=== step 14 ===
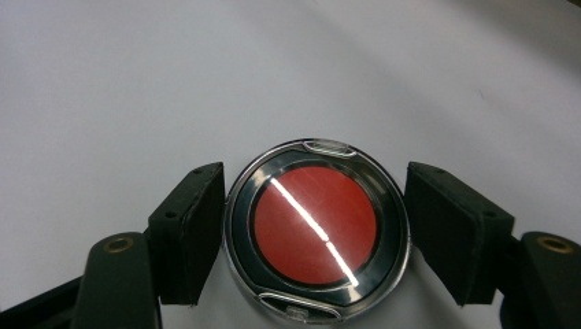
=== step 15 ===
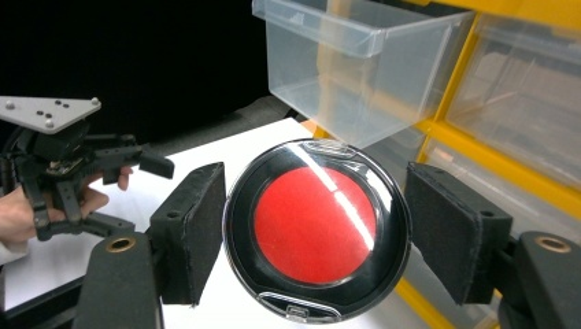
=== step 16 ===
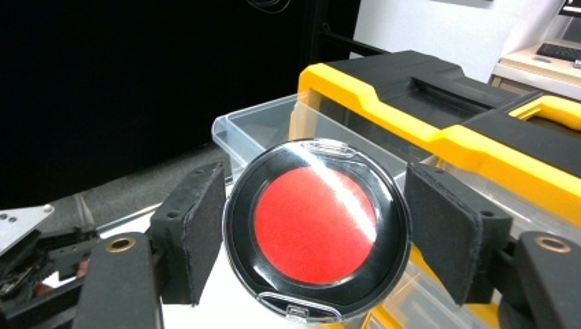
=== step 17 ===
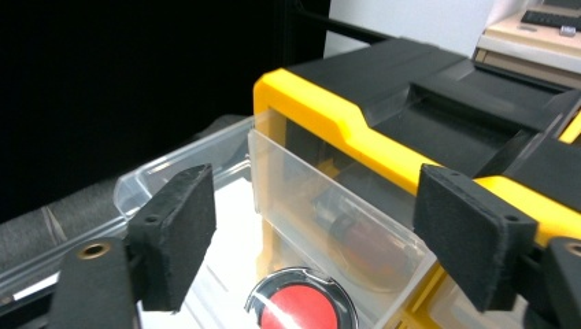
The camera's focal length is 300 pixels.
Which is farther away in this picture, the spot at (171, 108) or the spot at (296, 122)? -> the spot at (171, 108)
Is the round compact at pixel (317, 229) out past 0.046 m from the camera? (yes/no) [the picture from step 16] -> yes
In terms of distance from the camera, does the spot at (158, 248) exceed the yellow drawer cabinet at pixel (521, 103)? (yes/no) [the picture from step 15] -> no
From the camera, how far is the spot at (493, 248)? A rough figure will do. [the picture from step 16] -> 0.07 m
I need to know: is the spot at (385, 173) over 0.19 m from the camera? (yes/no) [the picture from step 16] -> no
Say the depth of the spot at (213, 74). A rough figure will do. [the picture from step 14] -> 0.13 m
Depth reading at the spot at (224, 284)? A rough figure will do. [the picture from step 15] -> 0.35 m
